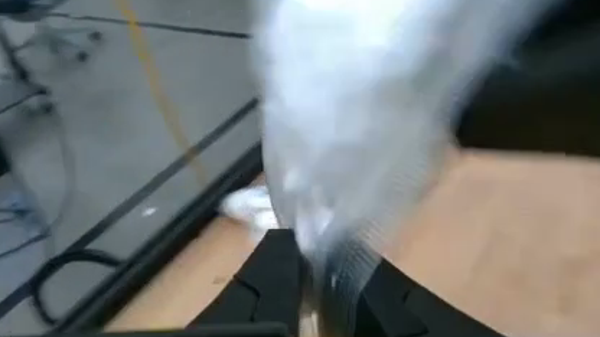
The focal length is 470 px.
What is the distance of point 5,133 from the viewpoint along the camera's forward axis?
7.930ft

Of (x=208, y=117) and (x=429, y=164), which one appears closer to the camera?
(x=429, y=164)

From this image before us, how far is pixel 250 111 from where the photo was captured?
220.4cm

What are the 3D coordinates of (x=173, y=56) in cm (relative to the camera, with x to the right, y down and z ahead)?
(-79.6, -70.3, 288.0)

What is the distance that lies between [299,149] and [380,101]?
1.8 centimetres

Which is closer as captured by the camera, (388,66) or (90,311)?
(388,66)

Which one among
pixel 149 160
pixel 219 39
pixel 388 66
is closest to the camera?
pixel 388 66

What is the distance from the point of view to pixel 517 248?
1.111ft

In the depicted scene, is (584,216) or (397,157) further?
(584,216)

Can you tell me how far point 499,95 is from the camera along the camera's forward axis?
0.084m

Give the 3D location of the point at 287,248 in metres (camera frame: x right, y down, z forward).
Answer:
(-0.003, 0.015, 0.090)

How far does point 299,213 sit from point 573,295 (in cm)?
28.0

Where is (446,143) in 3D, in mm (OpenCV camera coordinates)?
(27, -5, 89)

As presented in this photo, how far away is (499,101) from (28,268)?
182.8cm

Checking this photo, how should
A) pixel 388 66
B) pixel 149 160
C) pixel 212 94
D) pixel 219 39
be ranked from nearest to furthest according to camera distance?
pixel 388 66 → pixel 149 160 → pixel 212 94 → pixel 219 39

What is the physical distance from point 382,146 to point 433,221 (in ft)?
0.979

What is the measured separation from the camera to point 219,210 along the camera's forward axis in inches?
16.02

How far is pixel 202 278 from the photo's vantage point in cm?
35.4

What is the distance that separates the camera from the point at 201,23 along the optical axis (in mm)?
3276

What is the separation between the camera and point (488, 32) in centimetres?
8.7

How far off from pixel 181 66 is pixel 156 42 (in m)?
0.543

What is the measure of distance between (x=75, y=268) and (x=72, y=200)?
0.482 metres

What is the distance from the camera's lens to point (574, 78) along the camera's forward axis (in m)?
0.086
